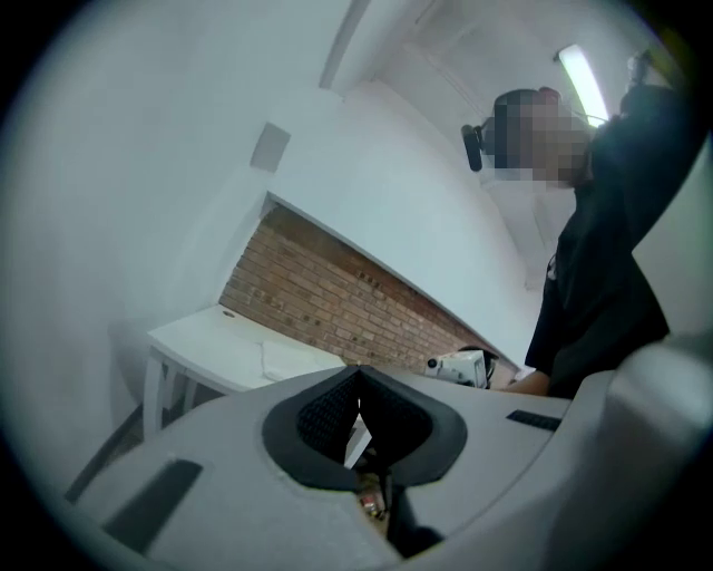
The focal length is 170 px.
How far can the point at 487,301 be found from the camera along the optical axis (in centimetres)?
160.8

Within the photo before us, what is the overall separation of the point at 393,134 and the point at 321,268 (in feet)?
3.92

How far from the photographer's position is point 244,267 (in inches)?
33.93

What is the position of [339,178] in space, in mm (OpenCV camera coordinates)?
(-98, -622, 912)

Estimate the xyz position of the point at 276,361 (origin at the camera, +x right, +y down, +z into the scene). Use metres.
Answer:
(-0.299, 0.301, 0.571)

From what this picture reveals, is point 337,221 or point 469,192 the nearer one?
point 337,221

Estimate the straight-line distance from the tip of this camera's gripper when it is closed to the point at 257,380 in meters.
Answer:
0.48

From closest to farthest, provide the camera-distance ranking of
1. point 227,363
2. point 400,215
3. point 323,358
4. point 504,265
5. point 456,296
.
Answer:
1. point 227,363
2. point 323,358
3. point 400,215
4. point 456,296
5. point 504,265

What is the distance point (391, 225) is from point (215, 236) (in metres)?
0.99

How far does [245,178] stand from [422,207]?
1.17 meters

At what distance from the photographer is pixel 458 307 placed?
137.7cm

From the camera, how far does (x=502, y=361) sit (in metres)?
2.16

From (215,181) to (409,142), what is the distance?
1397 millimetres

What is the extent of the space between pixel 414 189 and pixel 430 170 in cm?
32.1

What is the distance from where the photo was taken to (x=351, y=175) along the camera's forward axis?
941 mm

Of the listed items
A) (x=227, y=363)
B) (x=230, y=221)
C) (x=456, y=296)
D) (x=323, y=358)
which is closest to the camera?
(x=227, y=363)

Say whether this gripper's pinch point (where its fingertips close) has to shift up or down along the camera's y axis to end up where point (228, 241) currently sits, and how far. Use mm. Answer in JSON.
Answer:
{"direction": "up", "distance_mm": 246}

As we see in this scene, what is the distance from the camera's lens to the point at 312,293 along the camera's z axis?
3.345 ft

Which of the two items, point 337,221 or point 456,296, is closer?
point 337,221

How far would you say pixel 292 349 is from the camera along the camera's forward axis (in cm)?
75.8

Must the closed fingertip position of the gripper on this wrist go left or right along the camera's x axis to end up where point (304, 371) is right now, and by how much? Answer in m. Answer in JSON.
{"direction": "left", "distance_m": 0.212}

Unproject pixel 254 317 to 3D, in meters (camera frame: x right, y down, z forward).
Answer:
(-0.585, 0.201, 0.880)

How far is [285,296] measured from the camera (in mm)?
955

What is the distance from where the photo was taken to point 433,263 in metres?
1.23

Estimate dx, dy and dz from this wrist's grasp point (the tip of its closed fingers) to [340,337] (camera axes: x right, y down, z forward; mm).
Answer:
(-110, 313, 980)

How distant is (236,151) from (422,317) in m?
1.63

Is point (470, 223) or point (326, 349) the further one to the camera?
point (470, 223)
